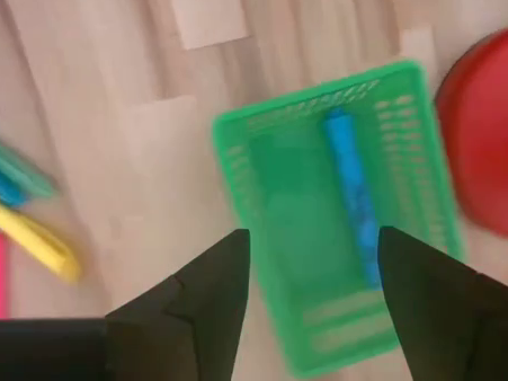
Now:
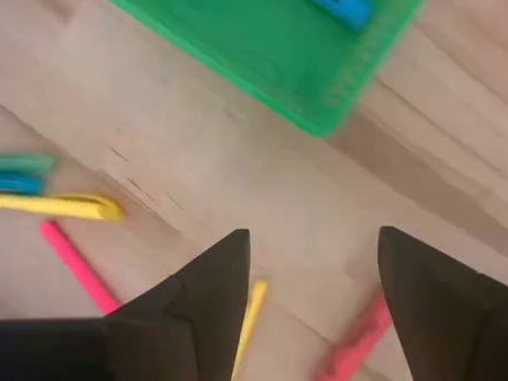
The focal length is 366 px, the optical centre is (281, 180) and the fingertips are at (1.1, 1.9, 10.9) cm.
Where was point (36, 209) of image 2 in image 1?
out of view
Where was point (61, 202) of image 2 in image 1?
[27, 231]
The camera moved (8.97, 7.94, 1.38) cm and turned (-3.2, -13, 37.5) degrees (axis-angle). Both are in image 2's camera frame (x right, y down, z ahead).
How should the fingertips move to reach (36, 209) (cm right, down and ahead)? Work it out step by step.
In image 1: out of view, so can't triangulate
Estimated depth ≈ 24.6 cm
Right of the camera ≈ -16.7 cm
Down from the camera ≈ 1.9 cm
Offset = (right, down, depth) - fingertips = (-16.7, 1.9, 24.6) - (1.1, 1.9, 10.9) = (-17.8, 0.0, 13.7) cm
If I closed now, would that point be between the fingertips? no
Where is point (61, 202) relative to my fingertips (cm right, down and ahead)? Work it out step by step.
In image 1: (27, 231)
Lens distortion: small
Without the rotation = (27, 231) rotated by (3.2, 13, -37.5) degrees = (197, 310)
Disparity in x = 197 - 61 = 136 px
Pixels from centre = 197 - 281 = -84 px
Depth = (focal length · move right - pixels from centre · move ahead) / disparity = (366 · 8.97 - (-84) · 1.38) / 136 = (3283.02 - (-115.92)) / 136 = 3398.94 / 136 = 25.0 cm
Right of the camera ≈ -15.2 cm
Down from the camera ≈ 1.5 cm
Offset = (right, down, depth) - fingertips = (-15.2, 1.5, 25.0) - (1.1, 1.9, 10.9) = (-16.3, -0.4, 14.1) cm
If I closed now, would that point be between the fingertips? no
